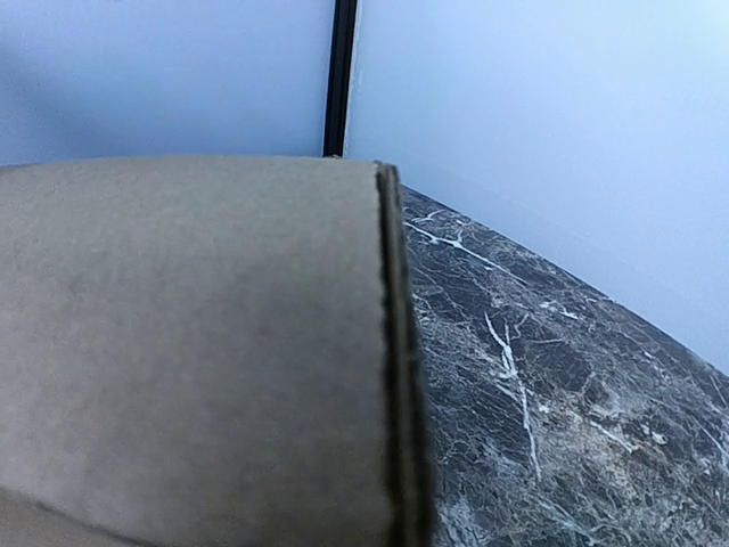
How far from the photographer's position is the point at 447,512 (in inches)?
7.30

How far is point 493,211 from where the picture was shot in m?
0.528

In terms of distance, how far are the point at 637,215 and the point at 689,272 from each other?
92 millimetres

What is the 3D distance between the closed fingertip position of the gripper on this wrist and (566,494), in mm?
186

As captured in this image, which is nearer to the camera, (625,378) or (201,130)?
(625,378)

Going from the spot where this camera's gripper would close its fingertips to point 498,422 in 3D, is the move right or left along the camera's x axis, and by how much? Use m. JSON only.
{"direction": "right", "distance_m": 0.099}

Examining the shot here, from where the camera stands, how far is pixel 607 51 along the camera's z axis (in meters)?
0.336

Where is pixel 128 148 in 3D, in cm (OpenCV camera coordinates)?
(-35.3, -19.7, 51.9)

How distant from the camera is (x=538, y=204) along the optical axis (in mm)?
470

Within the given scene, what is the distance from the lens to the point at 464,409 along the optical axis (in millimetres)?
251

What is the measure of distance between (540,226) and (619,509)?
375mm

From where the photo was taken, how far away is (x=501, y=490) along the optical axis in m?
0.197

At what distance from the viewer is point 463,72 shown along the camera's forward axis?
1.641 ft

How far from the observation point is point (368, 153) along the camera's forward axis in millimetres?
701

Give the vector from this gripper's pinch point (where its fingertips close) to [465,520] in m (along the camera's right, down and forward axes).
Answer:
(0.061, 0.084, 0.088)

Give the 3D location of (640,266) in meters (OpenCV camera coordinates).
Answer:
(0.340, -0.010, 0.377)

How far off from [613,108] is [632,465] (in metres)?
0.375

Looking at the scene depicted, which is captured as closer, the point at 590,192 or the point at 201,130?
the point at 590,192

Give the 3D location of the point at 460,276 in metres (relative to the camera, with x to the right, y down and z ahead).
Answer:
(0.110, 0.002, 0.394)

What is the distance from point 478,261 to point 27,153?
0.634 meters

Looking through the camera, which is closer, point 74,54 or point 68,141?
point 74,54

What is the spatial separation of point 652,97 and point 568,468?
1.280 feet

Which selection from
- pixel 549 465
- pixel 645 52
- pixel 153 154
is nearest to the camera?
pixel 549 465

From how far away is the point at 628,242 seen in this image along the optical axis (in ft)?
1.260

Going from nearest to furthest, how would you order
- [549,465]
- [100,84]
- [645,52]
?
[549,465]
[645,52]
[100,84]

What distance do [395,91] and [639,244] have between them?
447 mm

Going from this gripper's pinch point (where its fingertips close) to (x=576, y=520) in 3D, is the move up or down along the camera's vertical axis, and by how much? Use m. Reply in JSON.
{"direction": "down", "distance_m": 0.096}
